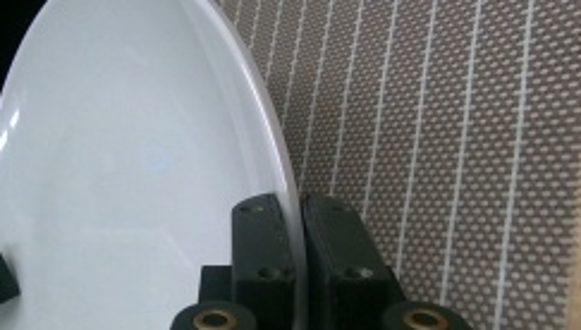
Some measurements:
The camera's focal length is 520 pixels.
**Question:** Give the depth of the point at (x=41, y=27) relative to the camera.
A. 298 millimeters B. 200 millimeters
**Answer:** B. 200 millimeters

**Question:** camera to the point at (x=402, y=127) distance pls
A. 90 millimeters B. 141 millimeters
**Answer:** B. 141 millimeters

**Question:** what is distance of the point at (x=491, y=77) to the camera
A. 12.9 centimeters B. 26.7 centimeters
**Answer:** A. 12.9 centimeters

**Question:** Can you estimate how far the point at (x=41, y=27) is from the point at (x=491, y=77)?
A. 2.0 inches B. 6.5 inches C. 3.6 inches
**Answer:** B. 6.5 inches

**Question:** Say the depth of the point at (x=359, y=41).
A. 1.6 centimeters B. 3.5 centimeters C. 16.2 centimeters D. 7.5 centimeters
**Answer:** C. 16.2 centimeters

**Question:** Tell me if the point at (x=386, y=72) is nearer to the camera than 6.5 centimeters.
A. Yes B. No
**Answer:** B. No

